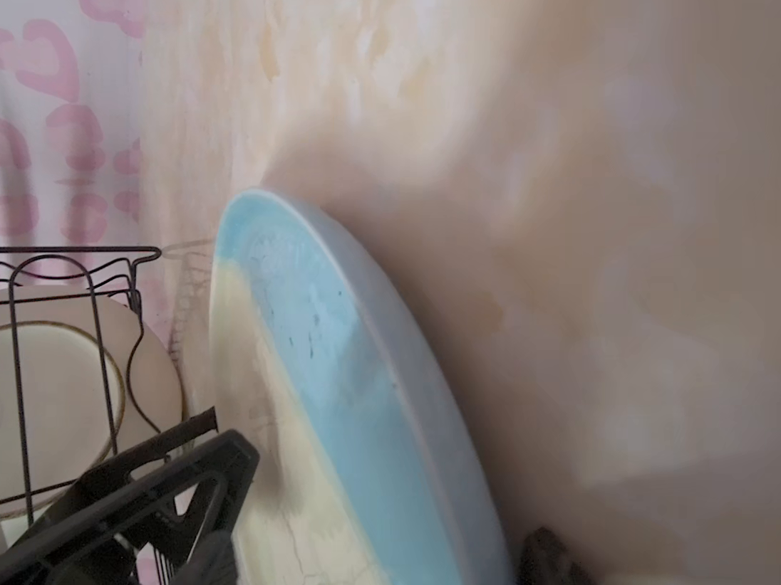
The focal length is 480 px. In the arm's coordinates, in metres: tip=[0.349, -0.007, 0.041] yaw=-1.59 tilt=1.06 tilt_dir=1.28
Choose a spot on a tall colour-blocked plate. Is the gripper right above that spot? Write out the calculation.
Tall colour-blocked plate: pixel (379, 580)
Going straight down, the gripper lands at: (475, 509)
Offset right in the picture: about -0.031 m
Offset up in the picture: about -0.040 m
Picture right, in the arm's axes = (cos(yaw), sin(yaw)) = (cos(-1.59), sin(-1.59)) = (-0.019, -1.000)
Picture up, in the arm's axes = (-sin(yaw), cos(yaw)) = (1.000, -0.019)
Move = offset right * picture right + offset up * picture up = -0.031 * (-0.019, -1.000) + (-0.040) * (1.000, -0.019) = (-0.039, 0.032) m
Goal = tip + move = (0.349, -0.007) + (-0.039, 0.032) = (0.310, 0.025) m
Length of the move = sqrt((-0.039)^2 + 0.032^2) = 0.050 m
Lined up (within 0.02 m)? 0.050 >= 0.02, so no
